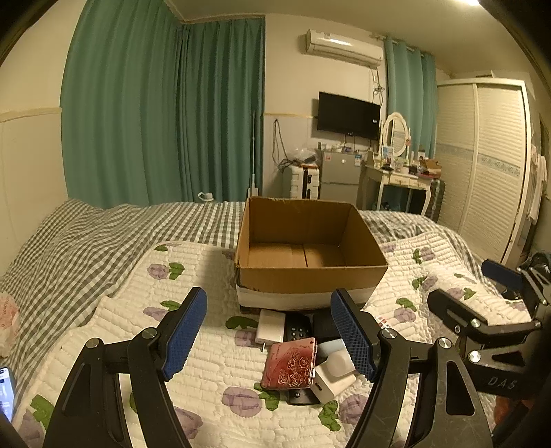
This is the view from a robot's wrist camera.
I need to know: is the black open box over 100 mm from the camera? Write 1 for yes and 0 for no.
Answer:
I can't find the black open box in this picture.
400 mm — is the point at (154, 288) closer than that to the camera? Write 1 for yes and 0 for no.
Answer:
1
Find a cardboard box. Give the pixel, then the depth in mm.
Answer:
(310, 272), 259 mm
